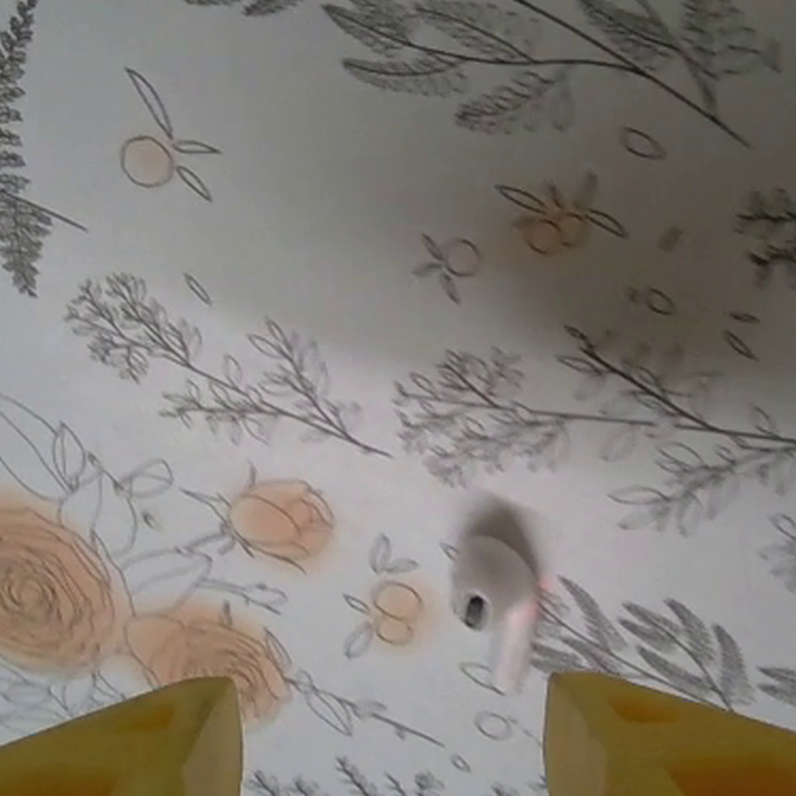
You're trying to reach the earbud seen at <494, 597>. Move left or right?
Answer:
right
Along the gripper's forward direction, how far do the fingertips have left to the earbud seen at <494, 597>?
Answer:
45 mm
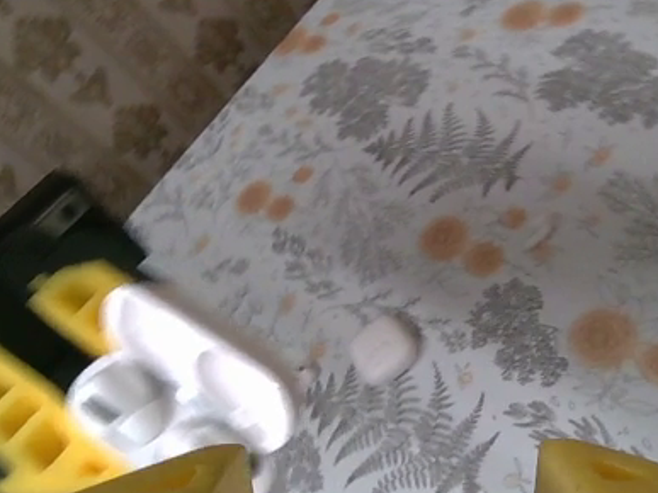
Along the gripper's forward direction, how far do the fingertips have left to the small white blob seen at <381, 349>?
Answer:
313 mm
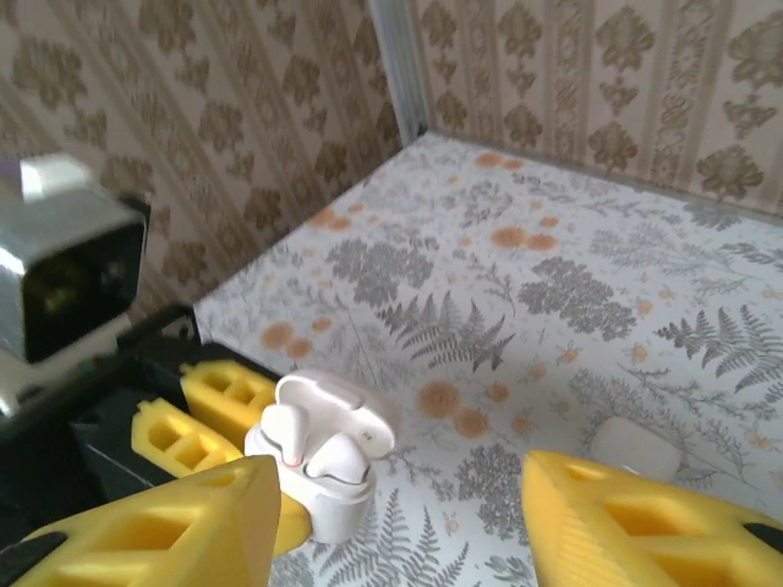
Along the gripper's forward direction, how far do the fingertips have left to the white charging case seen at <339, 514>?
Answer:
33 mm
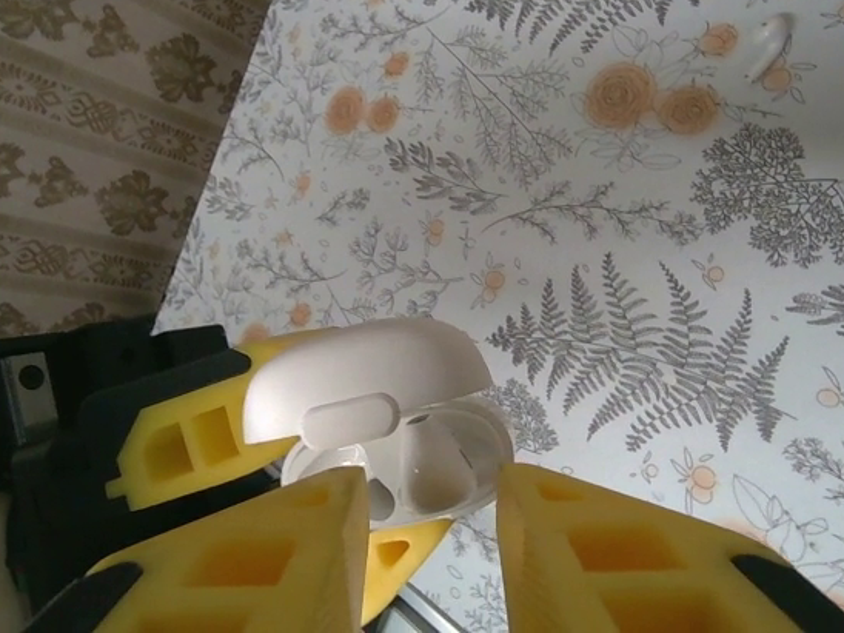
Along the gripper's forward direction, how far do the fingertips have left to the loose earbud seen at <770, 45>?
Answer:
251 mm
